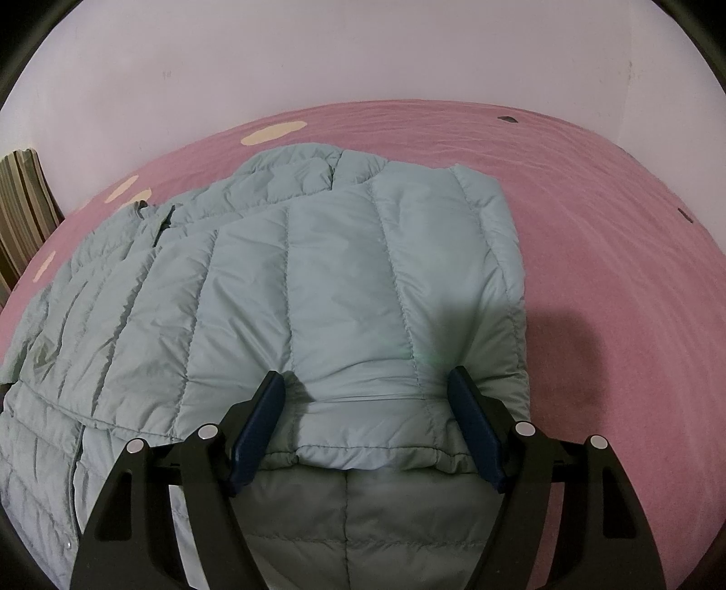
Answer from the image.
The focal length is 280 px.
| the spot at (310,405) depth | 10 cm |
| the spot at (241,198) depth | 20 cm |
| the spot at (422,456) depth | 8 cm |
